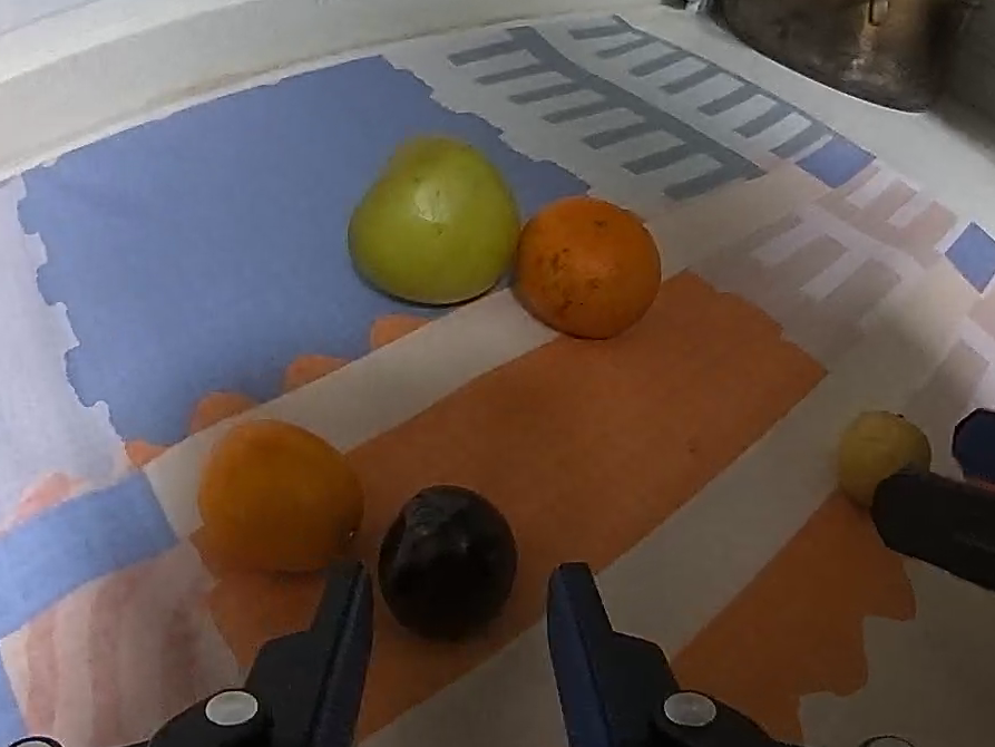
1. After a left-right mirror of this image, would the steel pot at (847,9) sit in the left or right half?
left
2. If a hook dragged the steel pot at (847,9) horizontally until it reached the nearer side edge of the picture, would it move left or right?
right
